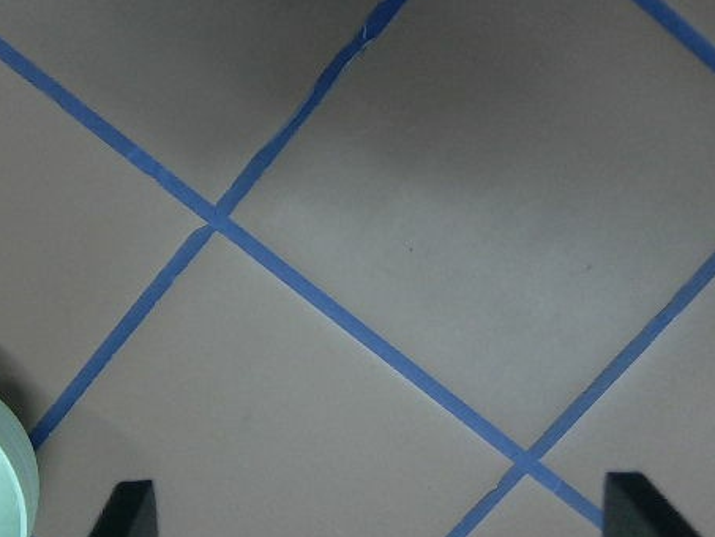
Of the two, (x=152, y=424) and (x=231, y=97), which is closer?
(x=231, y=97)

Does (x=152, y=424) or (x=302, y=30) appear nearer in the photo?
(x=302, y=30)

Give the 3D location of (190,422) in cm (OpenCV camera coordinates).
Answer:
(-9.7, 8.9, 42.5)

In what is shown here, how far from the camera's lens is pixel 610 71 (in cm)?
38.9

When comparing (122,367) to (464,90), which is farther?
(122,367)

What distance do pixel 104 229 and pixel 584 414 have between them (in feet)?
0.956

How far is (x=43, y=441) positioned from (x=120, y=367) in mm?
66

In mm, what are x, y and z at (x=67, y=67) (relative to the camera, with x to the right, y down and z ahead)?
(-154, -107, 376)

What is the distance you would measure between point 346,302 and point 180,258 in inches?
3.77

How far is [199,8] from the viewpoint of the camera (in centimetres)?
37.2

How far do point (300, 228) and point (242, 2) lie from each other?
0.406ft

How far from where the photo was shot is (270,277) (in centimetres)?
40.7

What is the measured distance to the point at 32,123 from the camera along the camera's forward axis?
38.2 centimetres

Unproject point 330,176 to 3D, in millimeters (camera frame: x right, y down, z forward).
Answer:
(-15, -50, 395)

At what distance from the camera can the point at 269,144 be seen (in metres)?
0.390

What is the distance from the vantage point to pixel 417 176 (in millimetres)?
397

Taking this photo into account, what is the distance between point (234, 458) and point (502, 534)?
0.165 m

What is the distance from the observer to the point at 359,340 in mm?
417

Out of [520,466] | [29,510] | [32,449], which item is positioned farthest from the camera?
[520,466]

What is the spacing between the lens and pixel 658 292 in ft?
1.372

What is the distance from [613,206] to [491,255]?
0.071 m

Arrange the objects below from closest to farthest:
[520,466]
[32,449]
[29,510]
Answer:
1. [29,510]
2. [32,449]
3. [520,466]

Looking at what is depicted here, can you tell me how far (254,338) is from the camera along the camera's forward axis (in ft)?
1.360
